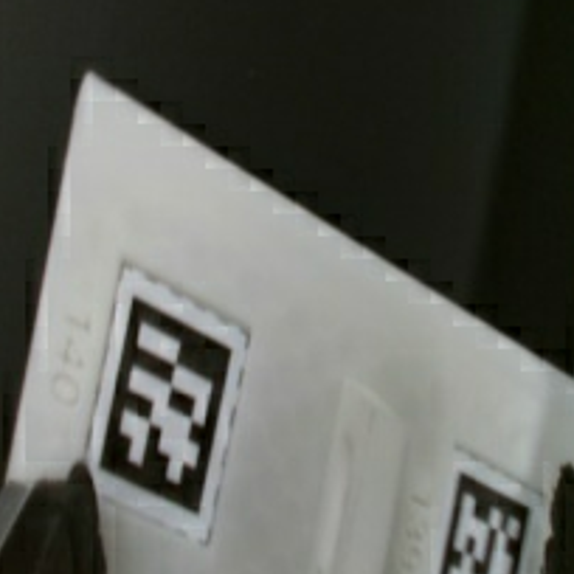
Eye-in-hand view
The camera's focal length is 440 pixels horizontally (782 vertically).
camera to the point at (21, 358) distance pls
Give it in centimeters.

9.6 cm

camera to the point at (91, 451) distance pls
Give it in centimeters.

8.9 cm

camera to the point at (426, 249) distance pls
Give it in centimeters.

11.0 cm

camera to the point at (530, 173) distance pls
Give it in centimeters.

11.4 cm

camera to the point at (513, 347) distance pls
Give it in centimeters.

10.4 cm

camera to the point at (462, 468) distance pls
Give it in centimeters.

10.2 cm

